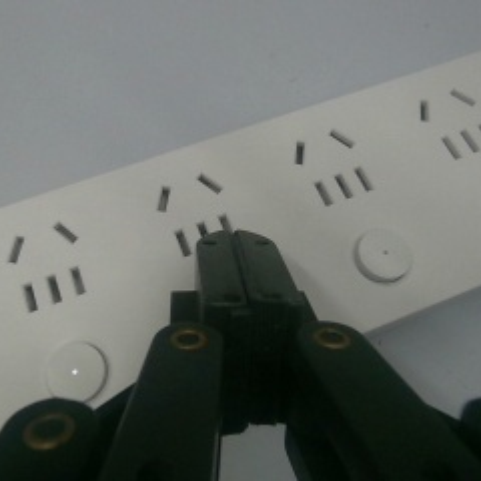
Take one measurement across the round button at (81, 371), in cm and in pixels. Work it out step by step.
Real size ~ 1.4 cm
Endpoints: (49, 364), (106, 377)
Apparent size = sqrt((106 - 49)**2 + (377 - 364)**2) = 58 px
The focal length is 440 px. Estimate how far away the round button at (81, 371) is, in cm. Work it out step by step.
Distance from the camera = focal length * real size / apparent size = 440 * 1.4 / 58 = 10.6 cm
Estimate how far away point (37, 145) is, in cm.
16.4
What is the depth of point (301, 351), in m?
0.066
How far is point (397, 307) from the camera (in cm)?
11.0
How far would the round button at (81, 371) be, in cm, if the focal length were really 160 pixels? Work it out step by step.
Distance from the camera = focal length * real size / apparent size = 160 * 1.4 / 58 = 3.9 cm
